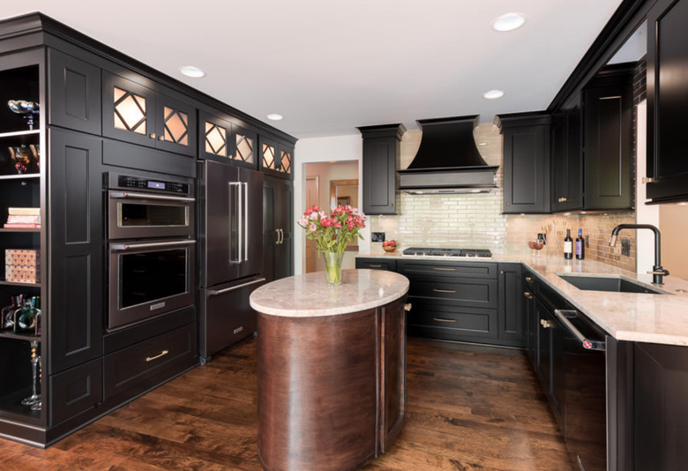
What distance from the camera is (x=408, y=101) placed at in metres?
3.66

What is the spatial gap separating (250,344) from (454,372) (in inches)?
86.0

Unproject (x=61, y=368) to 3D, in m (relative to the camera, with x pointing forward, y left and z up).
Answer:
(2.22, 1.76, -0.82)

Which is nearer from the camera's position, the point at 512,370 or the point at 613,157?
the point at 613,157

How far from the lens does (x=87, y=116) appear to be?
2391mm

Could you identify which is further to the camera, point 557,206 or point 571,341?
point 557,206

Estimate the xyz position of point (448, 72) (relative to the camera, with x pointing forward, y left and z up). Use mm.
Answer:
(2951, -861, 1341)

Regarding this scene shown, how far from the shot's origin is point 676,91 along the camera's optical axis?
1535 mm

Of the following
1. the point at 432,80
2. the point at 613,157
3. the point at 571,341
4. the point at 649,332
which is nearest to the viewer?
the point at 649,332

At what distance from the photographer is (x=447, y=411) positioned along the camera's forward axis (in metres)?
2.52

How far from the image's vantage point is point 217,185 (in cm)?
354

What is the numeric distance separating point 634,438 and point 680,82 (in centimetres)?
144

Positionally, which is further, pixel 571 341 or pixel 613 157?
pixel 613 157

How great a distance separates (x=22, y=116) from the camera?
2.49 m

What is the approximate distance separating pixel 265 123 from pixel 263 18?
2406 mm

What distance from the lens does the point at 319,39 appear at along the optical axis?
242 cm

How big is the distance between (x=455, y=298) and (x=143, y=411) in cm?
306

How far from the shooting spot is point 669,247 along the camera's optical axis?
245 cm

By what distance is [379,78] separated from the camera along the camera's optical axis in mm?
3078

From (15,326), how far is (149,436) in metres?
1.14

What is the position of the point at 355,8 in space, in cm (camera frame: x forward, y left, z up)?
(207, -6, 131)

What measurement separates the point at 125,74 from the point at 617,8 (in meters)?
3.26

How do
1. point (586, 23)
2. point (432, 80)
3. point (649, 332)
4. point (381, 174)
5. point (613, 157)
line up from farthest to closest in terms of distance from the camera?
point (381, 174)
point (432, 80)
point (613, 157)
point (586, 23)
point (649, 332)
